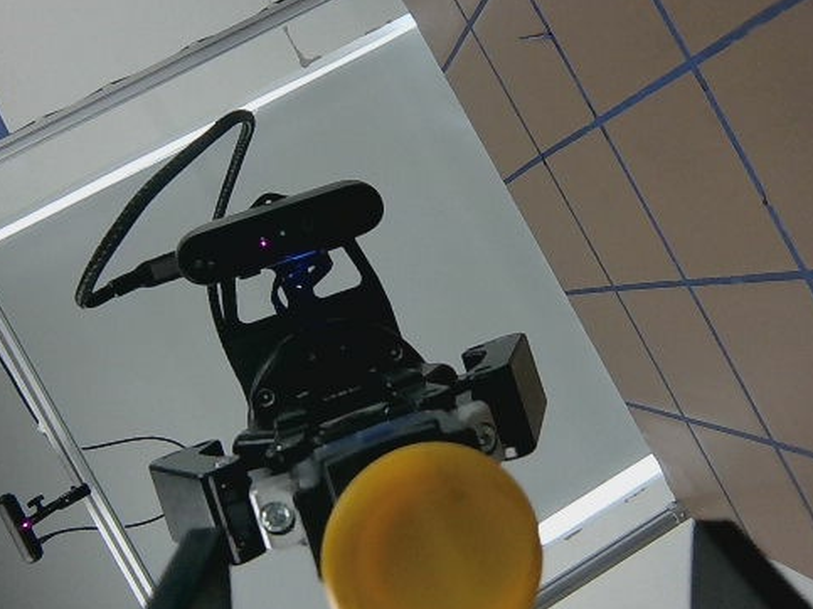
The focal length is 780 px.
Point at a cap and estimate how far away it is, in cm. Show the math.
Pixel: (431, 550)
Edge pixels: (322, 555), (542, 555)
Apparent size = 542 - 322 = 220 px
Real size ~ 4.9 cm
Depth = focal length * real size / apparent size = 780 * 4.9 / 220 = 17.4 cm
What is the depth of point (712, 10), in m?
0.704
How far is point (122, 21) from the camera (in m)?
2.564
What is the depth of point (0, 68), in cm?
252.8
